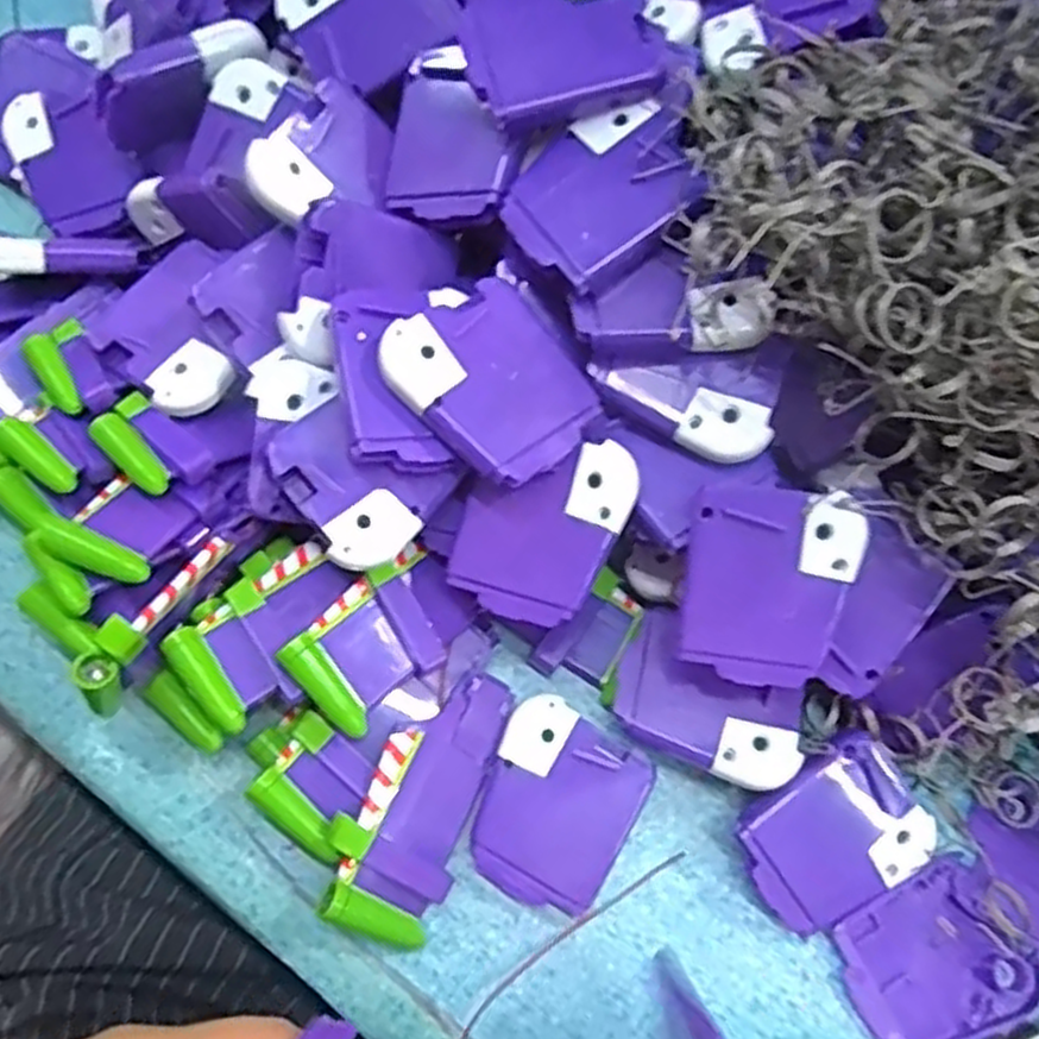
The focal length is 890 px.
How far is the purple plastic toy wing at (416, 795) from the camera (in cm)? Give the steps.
Edge pixels: (476, 674), (383, 944)
Actual span ≈ 9.6 cm
Span in pixels = √((476 − 383)² + (944 − 674)²) = 286 px
Depth = focal length × actual span ÷ span in pixels = 890 × 9.6 ÷ 286 = 29.9 cm
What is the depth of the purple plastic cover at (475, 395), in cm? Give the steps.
Edge pixels: (425, 308), (566, 458)
Actual span ≈ 6.4 cm
Span in pixels = √((566 − 425)² + (458 − 308)²) = 206 px
Depth = focal length × actual span ÷ span in pixels = 890 × 6.4 ÷ 206 = 27.7 cm
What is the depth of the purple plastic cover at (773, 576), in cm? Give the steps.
Edge pixels: (772, 486), (772, 686)
Actual span ≈ 6.2 cm
Span in pixels = 686 − 486 = 200 px
Depth = focal length × actual span ÷ span in pixels = 890 × 6.2 ÷ 200 = 27.6 cm
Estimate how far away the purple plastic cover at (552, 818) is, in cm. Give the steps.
Edge pixels: (594, 725), (507, 895)
Actual span ≈ 6.5 cm
Span in pixels = √((594 − 507)² + (895 − 725)²) = 191 px
Depth = focal length × actual span ÷ span in pixels = 890 × 6.5 ÷ 191 = 30.3 cm
